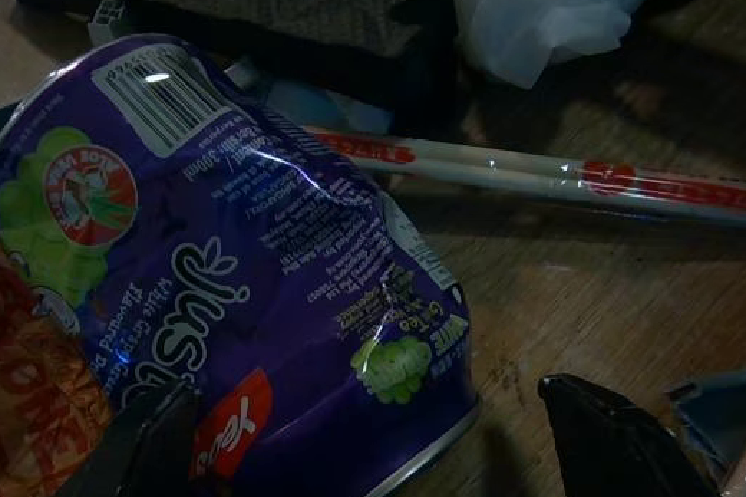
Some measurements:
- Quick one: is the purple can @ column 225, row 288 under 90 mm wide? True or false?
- True
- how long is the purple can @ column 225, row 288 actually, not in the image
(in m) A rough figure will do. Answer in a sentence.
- The longest visible dimension of the purple can @ column 225, row 288 is 0.10 m.
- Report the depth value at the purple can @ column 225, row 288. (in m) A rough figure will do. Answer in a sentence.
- The range from the camera to the purple can @ column 225, row 288 is 0.11 m.
